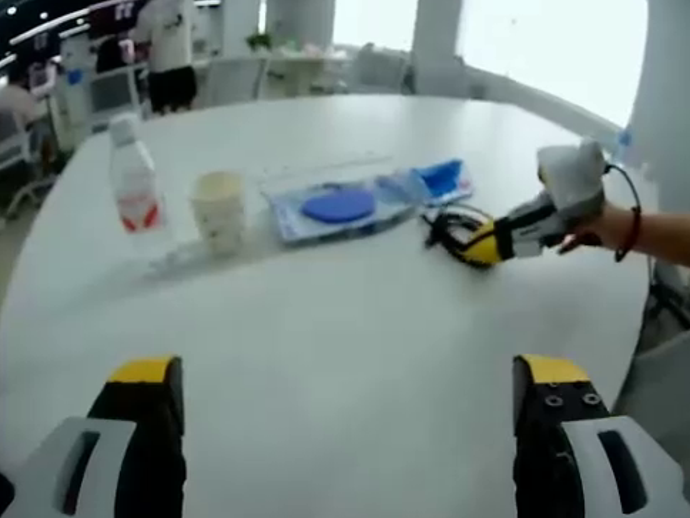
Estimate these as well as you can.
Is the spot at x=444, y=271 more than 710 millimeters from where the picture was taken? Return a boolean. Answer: False
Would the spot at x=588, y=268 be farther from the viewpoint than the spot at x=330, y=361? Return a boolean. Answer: True
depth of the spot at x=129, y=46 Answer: 1738 millimeters
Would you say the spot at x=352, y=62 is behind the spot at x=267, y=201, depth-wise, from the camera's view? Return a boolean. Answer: True
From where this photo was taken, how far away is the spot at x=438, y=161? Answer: 611 millimeters
